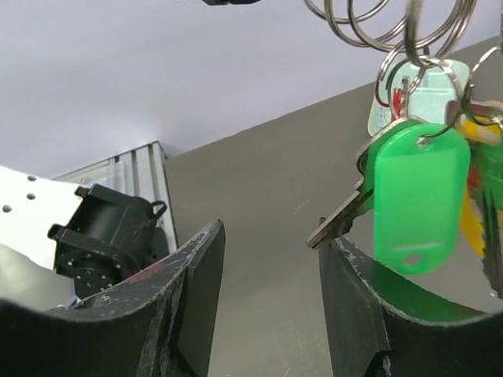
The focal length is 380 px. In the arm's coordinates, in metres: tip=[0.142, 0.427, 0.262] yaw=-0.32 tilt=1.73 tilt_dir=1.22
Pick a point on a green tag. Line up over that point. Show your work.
Green tag: pixel (421, 175)
Going straight down, the gripper lands: below the image
Gap right in the image ≈ 0.050 m
Gap up in the image ≈ -0.020 m (measured parallel to the ground, though from here the point appears above the landing spot)
Image right, in the arm's axes = (cos(yaw), sin(yaw)) = (cos(-0.32), sin(-0.32)) = (0.949, -0.315)
Image up, in the arm's axes = (-sin(yaw), cos(yaw)) = (0.315, 0.949)
Move = gap right × image right + gap up × image up = 0.050 × (0.949, -0.315) + (-0.020) × (0.315, 0.949) = (0.041, -0.035) m
Target = tip + move = (0.142, 0.427) + (0.041, -0.035) = (0.183, 0.392) m
Length of the move = √(0.041² + (-0.035)²) = 0.054 m
Lined up to begin with (within 0.02 m)? 0.054 ≥ 0.02, so no
